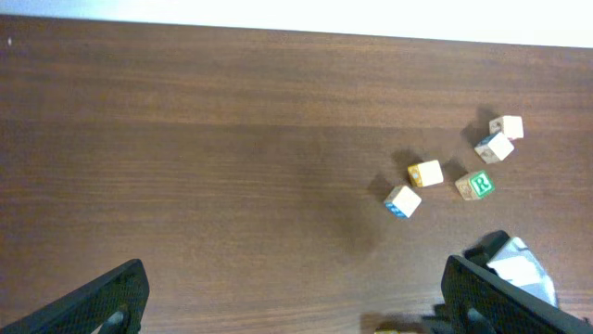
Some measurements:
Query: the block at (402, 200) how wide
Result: Maybe 37 mm.
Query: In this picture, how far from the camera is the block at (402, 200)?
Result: The camera is 396 mm from the block at (402, 200).
